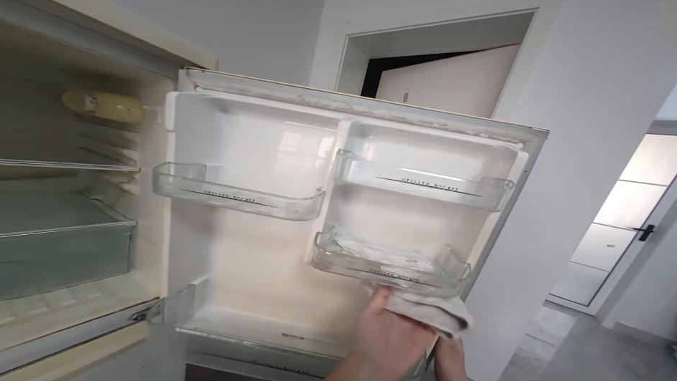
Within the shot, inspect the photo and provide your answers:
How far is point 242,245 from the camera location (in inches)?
15.79

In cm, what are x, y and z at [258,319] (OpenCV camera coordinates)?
(-14.3, 31.3, 40.3)

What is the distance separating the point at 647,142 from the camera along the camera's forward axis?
1.504 m

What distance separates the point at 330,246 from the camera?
30.2cm

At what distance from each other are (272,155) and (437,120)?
0.250 meters

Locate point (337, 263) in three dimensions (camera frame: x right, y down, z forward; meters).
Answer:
(0.000, 0.114, 0.254)

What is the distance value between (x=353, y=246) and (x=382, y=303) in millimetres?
107

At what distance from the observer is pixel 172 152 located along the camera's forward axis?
0.312m

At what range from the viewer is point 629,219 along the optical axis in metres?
1.628

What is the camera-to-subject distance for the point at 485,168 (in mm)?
285

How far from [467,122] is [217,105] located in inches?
13.61

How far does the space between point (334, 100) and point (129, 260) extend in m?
0.653

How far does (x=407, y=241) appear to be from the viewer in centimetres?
33.7

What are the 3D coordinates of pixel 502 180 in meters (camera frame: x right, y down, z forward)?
(0.190, -0.016, 0.235)

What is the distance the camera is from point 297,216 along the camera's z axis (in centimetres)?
27.8

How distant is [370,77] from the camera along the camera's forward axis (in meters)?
1.448
